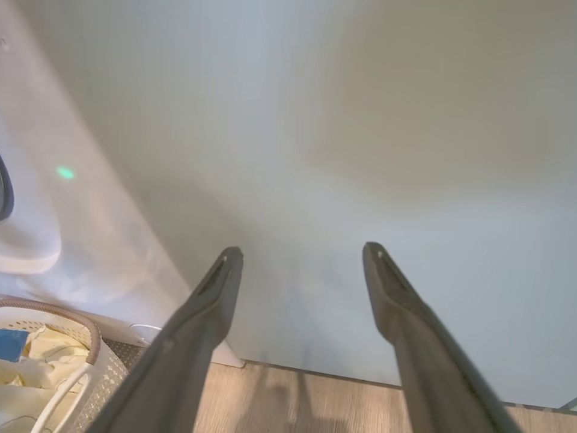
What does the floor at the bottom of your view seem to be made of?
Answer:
Wood or wood-look flooring
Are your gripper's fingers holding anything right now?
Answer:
No, there is nothing between the fingers.
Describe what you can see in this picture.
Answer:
Two dark gripper fingers point toward a large, plain pale surface above a light brown floor, with a white object and a basket holding pale cloth or similar material on the left.
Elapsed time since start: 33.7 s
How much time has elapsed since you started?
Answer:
33.7 s
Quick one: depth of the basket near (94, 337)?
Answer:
About 411 millimetres.
